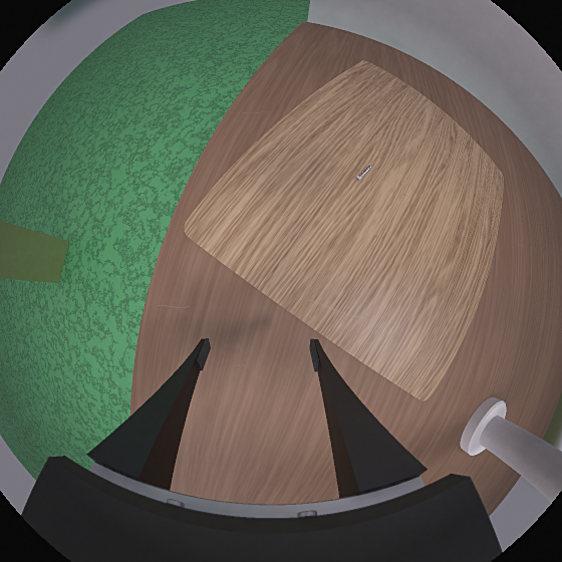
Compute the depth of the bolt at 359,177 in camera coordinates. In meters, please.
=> The z-distance from the camera to the bolt at 359,177 is 0.176 m.
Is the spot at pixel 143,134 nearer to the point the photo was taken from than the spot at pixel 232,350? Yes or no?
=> No
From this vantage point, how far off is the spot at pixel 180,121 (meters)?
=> Along the camera's viewing axis, the spot at pixel 180,121 is 1.027 m out.
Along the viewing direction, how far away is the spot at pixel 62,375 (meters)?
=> As far as I can tell, the spot at pixel 62,375 is 0.894 m from the camera.
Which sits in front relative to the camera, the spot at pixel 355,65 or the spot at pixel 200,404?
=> Of the spot at pixel 200,404 and the spot at pixel 355,65, the one nearer the lens is the spot at pixel 200,404.
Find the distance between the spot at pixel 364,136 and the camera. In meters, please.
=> The spot at pixel 364,136 sits 0.186 m from the camera.
